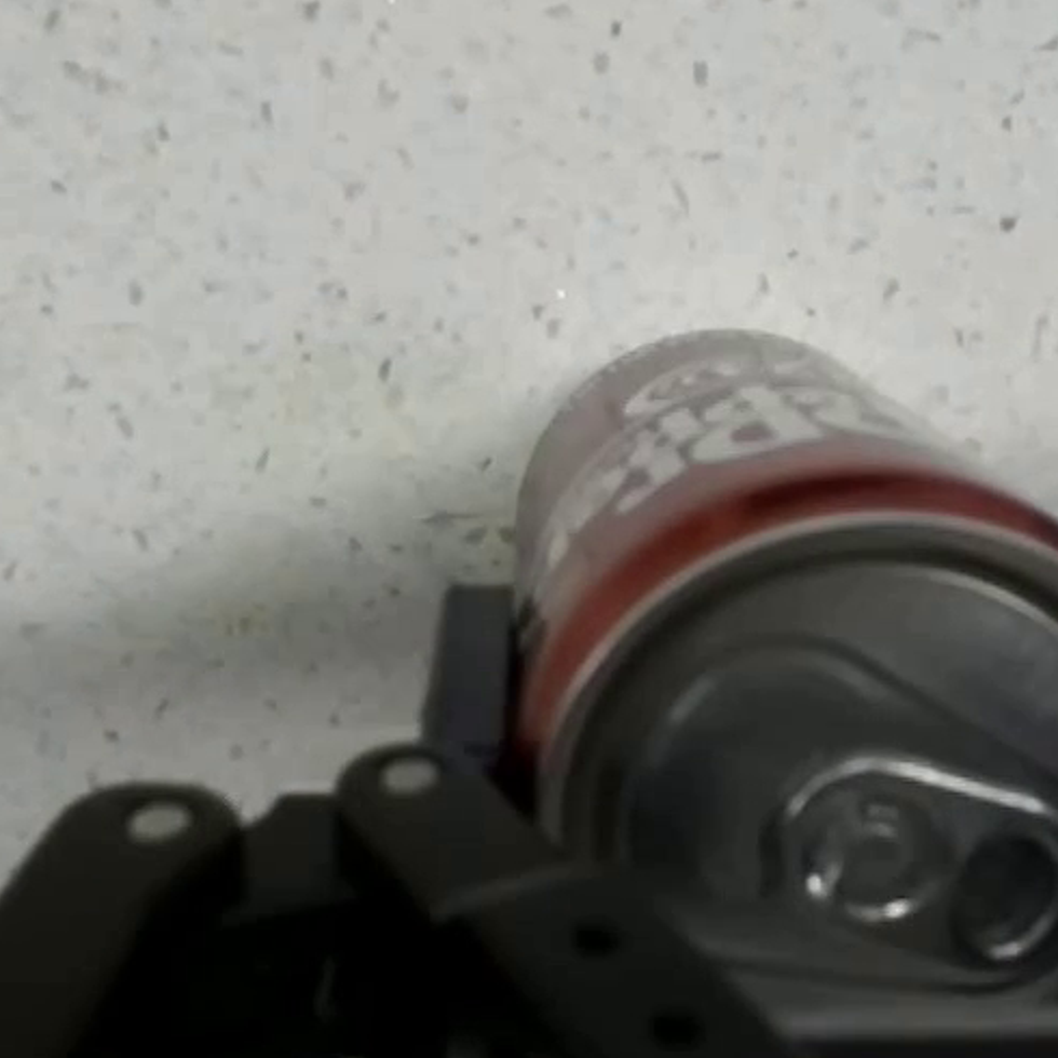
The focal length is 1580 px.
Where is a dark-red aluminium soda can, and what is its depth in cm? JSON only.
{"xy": [871, 728], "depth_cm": 12.5}
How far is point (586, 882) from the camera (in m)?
0.101
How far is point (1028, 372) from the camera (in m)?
0.215
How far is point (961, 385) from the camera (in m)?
0.217
